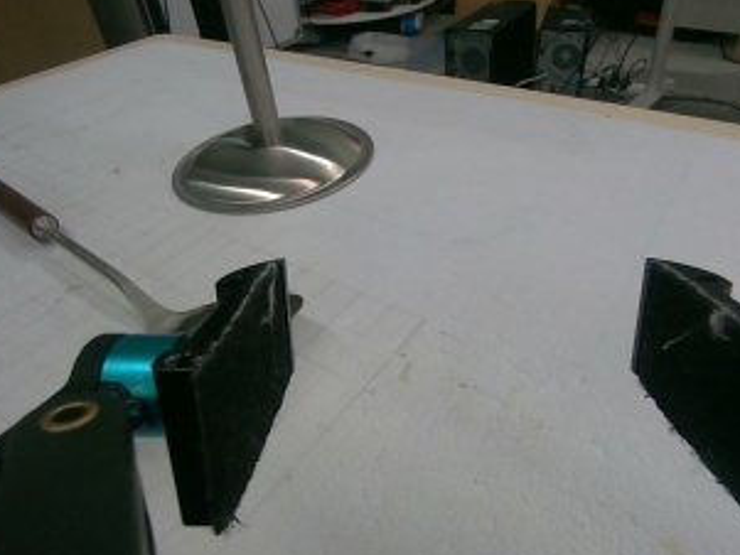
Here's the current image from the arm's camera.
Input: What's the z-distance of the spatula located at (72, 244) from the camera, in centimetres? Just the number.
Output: 31.8
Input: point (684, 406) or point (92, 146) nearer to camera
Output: point (684, 406)
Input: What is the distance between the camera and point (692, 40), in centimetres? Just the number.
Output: 231.4
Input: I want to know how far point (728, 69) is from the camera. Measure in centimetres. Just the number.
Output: 201.6
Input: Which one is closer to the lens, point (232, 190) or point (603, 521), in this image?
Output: point (603, 521)
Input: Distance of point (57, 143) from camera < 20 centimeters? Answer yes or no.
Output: No
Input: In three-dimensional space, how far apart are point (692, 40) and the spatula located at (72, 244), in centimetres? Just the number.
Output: 279.2
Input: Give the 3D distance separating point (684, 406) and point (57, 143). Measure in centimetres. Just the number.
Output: 52.7
